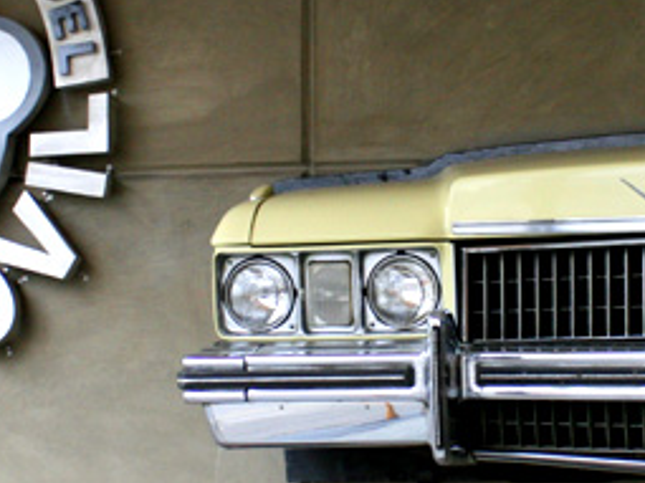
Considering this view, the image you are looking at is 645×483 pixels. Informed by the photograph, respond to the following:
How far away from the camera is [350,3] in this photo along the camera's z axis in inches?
153

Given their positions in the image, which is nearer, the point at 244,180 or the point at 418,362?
the point at 418,362

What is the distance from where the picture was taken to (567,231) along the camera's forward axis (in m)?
2.89

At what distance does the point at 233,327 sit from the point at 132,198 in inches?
34.4

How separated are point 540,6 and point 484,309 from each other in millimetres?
1119

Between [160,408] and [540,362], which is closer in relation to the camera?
[540,362]

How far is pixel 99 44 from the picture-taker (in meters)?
4.01

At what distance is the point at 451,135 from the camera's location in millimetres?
3803

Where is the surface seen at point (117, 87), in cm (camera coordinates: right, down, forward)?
(-58, -44, 404)

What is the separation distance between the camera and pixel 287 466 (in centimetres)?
369

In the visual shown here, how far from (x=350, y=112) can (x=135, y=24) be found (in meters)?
0.69

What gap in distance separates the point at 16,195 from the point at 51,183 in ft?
0.50

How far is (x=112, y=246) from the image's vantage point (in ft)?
13.2

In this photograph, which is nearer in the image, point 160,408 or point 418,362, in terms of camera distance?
point 418,362

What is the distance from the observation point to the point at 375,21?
388 centimetres

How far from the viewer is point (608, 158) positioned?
2.96 meters

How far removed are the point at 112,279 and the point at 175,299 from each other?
0.20m

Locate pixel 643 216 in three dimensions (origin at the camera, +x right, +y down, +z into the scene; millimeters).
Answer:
(665, -52, 2815)

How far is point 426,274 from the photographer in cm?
310

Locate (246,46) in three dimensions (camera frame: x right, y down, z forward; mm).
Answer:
(-212, -553, 3956)

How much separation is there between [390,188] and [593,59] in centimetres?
86
